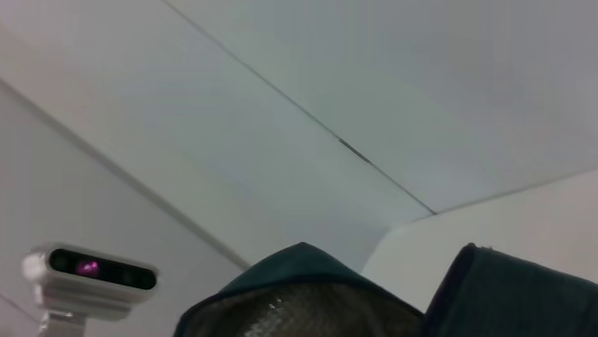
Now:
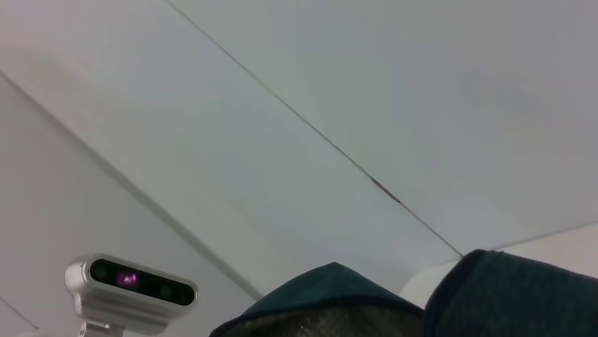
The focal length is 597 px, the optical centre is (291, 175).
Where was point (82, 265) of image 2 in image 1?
[40, 255]
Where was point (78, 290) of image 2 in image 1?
[38, 281]
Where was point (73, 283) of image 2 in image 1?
[32, 275]
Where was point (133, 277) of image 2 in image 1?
[93, 264]
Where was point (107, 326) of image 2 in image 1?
[69, 315]
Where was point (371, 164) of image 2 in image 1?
[340, 124]
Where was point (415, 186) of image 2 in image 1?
[385, 145]
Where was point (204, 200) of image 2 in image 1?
[172, 165]
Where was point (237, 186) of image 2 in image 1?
[205, 151]
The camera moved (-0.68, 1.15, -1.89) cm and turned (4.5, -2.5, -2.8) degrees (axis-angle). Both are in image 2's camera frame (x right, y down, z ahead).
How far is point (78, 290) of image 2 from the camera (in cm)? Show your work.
Match in image 1: (38, 281)
Lens distortion: small
With the camera's turn undone = (38, 281) rotated by (-4.5, 2.5, 2.8) degrees = (58, 316)
Disparity in y = 316 - 290 = 26 px
Pixels from centre = 316 - 175 = 141 px
Depth = (focal length · move down - pixels from centre · move ahead) / disparity = (597 · 1.15 - 141 · (-1.89)) / 26 = (686.55 - (-266.49)) / 26 = 953.04 / 26 = 36.7 cm
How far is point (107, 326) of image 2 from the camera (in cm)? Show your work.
Match in image 1: (69, 315)
Lens distortion: small
With the camera's turn undone = (69, 315) rotated by (-4.5, 2.5, 2.8) degrees = (86, 352)
Disparity in y = 352 - 326 = 26 px
Pixels from centre = 352 - 175 = 177 px
Depth = (focal length · move down - pixels from centre · move ahead) / disparity = (597 · 1.15 - 177 · (-1.89)) / 26 = (686.55 - (-334.53)) / 26 = 1021.08 / 26 = 39.3 cm
